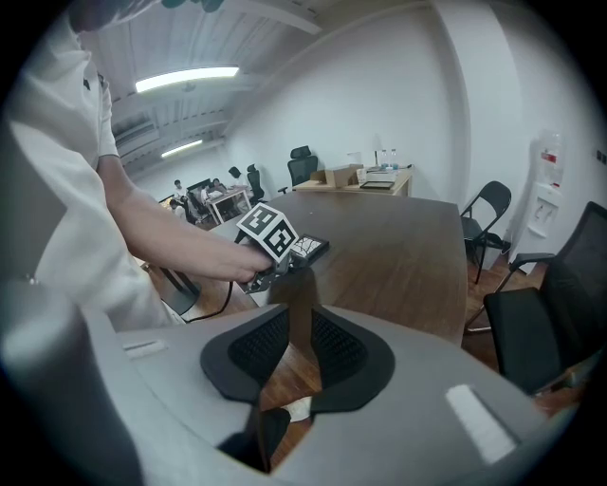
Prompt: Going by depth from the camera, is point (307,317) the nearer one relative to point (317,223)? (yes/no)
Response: Yes

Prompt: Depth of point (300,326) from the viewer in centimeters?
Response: Approx. 23.5cm

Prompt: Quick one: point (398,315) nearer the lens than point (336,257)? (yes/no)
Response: Yes

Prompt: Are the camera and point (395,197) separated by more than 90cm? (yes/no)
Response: No

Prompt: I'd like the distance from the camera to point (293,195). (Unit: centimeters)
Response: Approx. 105.6cm

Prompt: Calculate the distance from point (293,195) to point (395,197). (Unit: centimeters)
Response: Approx. 69.7cm

